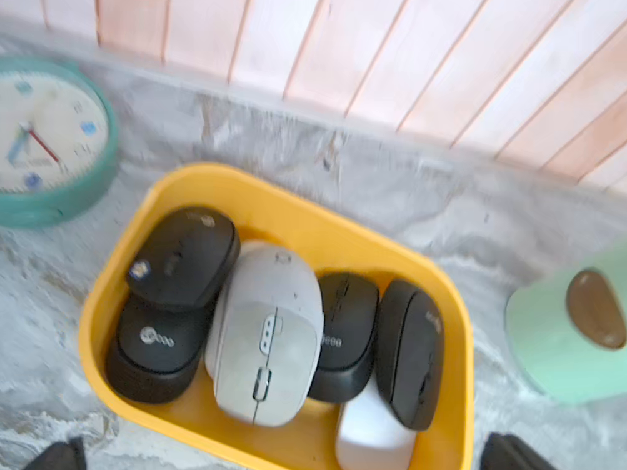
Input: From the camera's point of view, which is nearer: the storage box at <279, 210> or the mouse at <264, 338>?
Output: mouse
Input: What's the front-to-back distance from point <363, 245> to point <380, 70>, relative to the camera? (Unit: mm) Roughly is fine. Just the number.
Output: 128
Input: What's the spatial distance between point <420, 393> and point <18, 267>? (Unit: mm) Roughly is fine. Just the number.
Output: 277
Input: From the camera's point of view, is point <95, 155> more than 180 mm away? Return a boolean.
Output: true
